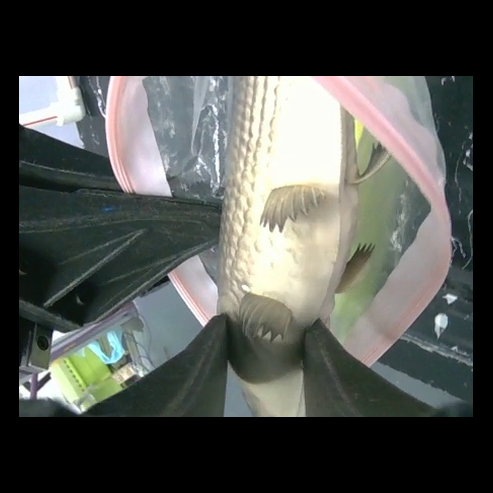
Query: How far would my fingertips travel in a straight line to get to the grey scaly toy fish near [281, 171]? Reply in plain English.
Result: It measures 0.054 metres.
